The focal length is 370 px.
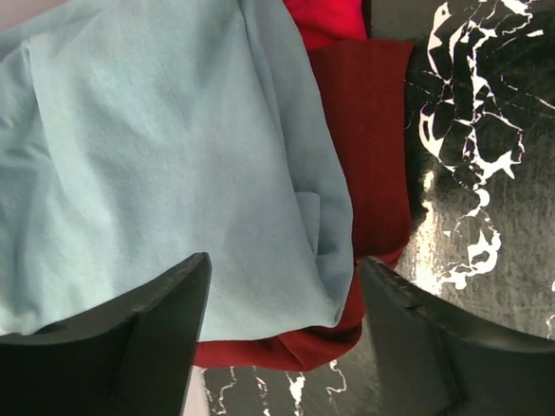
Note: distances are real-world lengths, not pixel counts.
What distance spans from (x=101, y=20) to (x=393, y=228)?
18.6 centimetres

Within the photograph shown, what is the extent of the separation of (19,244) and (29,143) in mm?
63

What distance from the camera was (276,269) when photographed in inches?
6.91

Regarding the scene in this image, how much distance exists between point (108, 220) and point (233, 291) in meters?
0.080

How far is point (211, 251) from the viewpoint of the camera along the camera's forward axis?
7.36 inches

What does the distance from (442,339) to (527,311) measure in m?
0.176

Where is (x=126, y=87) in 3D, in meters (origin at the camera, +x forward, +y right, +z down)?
(0.182, -0.073, -0.058)

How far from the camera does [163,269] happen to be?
204 mm

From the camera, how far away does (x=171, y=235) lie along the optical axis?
197mm

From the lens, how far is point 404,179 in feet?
0.683

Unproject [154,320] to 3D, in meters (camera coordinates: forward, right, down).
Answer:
(0.089, -0.030, 0.027)

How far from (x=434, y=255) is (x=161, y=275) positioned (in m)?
0.171

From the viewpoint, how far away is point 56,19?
0.704 ft

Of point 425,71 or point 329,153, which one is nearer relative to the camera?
point 329,153

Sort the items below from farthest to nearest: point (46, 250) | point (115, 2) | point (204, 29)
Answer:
point (46, 250) > point (115, 2) > point (204, 29)

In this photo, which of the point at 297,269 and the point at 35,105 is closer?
the point at 297,269

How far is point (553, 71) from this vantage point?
172mm

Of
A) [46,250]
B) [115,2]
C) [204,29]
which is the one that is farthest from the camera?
[46,250]

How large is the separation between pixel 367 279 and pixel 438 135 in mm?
112

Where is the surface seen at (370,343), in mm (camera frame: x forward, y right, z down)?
(263, 67, 98)

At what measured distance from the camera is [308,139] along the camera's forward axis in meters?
0.178

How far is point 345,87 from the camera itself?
19.0 cm

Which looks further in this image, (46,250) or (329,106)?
(46,250)
